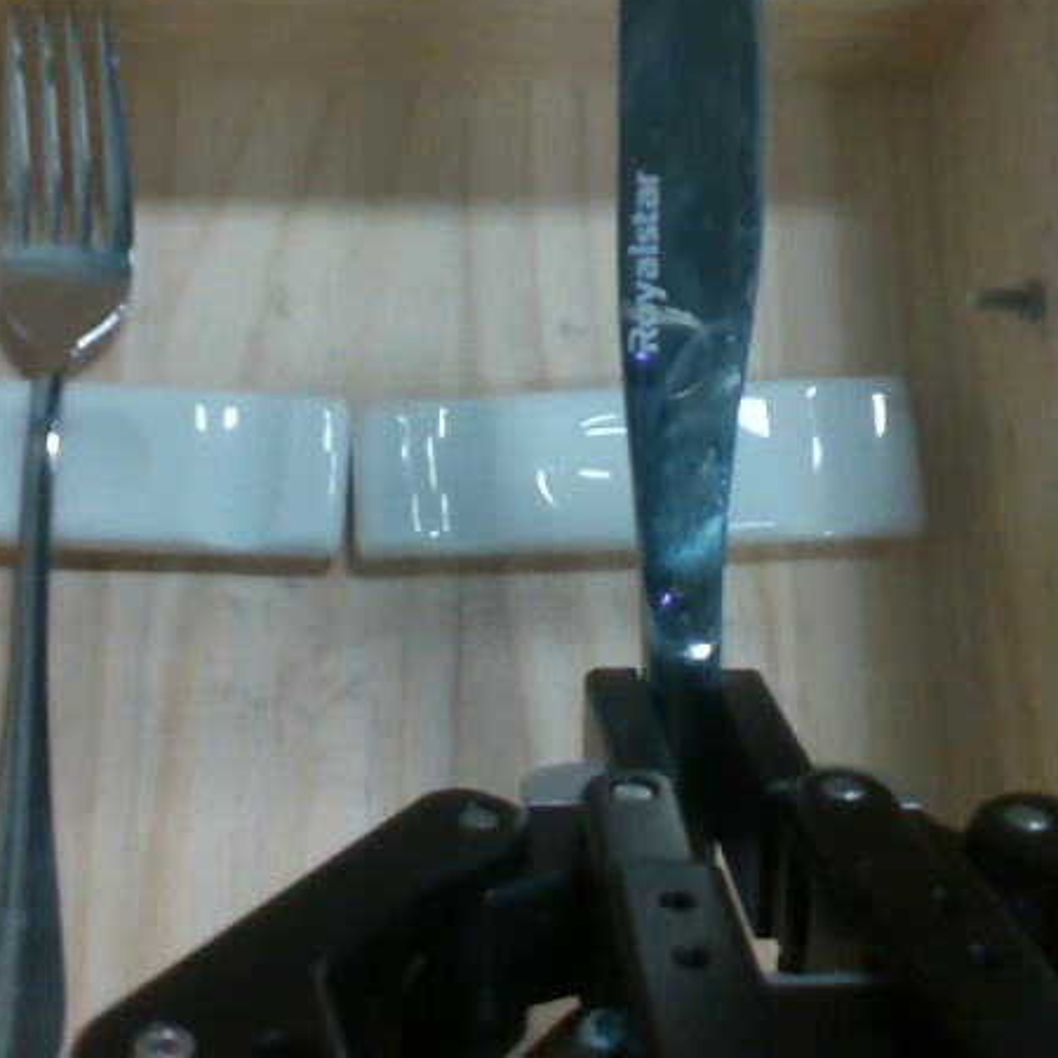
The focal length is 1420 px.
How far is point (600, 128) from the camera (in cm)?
31.7
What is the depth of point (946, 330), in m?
0.301
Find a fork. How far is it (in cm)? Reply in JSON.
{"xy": [52, 400], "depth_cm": 28.8}
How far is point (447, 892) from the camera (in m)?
0.124
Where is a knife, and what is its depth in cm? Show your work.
Location: (685, 283)
Edge pixels: (621, 319), (751, 319)
Apparent size = 751 − 621 = 130 px
Real size ≈ 1.6 cm
Depth = focal length × real size / apparent size = 1420 × 1.6 / 130 = 17.5 cm
